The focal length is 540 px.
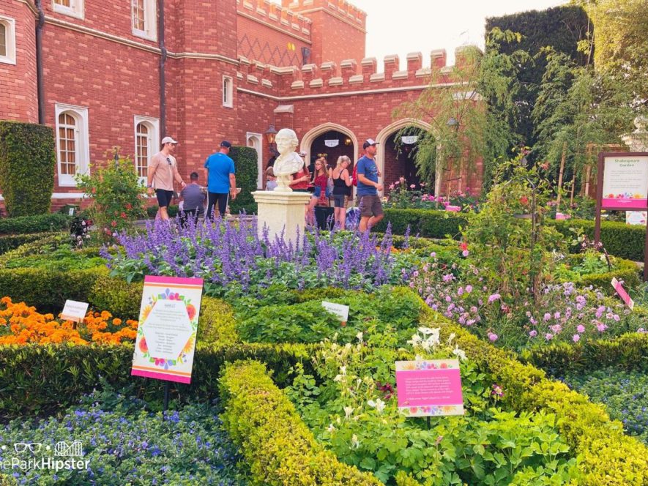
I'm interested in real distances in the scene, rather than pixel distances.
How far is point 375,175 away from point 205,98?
31.3 feet

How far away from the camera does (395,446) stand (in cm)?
229

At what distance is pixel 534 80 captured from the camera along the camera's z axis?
16.0m

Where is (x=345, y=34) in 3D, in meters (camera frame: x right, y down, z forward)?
(1.28, -12.19, 31.54)

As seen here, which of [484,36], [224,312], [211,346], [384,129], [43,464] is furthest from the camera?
[384,129]

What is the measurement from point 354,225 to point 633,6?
1700 centimetres

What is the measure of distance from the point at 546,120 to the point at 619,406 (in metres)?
12.5

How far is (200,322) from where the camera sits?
165 inches

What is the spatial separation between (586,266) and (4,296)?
6535 millimetres

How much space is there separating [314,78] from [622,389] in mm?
18820

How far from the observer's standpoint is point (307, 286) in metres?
5.08

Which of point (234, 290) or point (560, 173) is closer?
point (234, 290)

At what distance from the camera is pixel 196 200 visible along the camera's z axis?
880 cm

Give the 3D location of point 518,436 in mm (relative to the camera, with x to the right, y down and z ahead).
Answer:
(866, 861, 2398)

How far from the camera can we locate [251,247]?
5.78m

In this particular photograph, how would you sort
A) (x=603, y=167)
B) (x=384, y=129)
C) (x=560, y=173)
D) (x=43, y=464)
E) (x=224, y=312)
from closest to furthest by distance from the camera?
(x=43, y=464)
(x=224, y=312)
(x=603, y=167)
(x=560, y=173)
(x=384, y=129)

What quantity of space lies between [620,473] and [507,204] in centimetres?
273

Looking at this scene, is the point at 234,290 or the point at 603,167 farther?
the point at 603,167

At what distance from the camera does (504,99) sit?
15190 millimetres

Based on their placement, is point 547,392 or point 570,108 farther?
point 570,108

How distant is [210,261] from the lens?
209 inches

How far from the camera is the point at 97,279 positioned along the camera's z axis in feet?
17.7

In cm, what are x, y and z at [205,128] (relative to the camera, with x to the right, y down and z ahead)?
(-362, -349, 1653)
